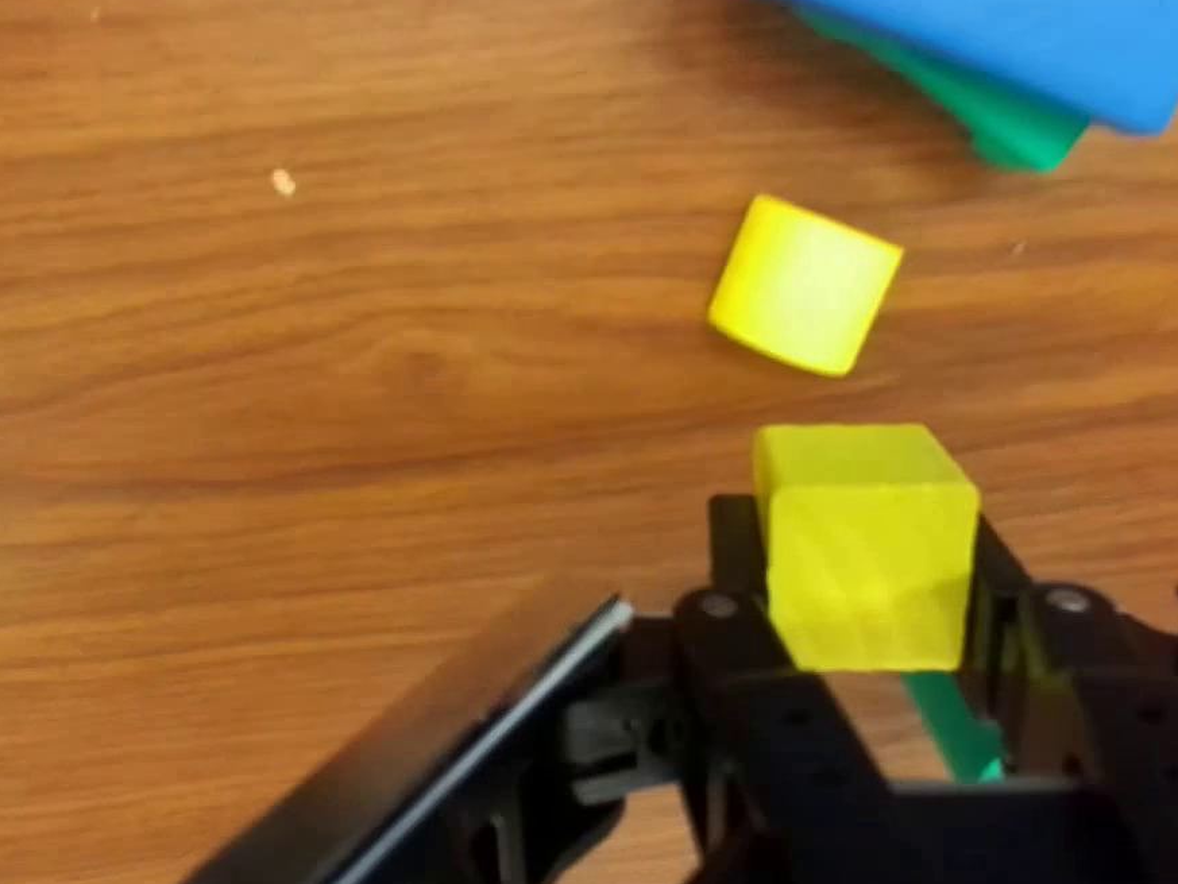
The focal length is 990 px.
(1) If we keep only the pixel columns to the right of the blue block located at (x=1089, y=33)'s center, is the yellow cube located at (x=866, y=494)'s center kept?
[a] yes
[b] no
Solution: b
(2) If you sort the blue block located at (x=1089, y=33) and the yellow cube located at (x=866, y=494) by negative x ascending, which is at index 0, the blue block located at (x=1089, y=33) or the yellow cube located at (x=866, y=494)?
[a] the blue block
[b] the yellow cube
Solution: a
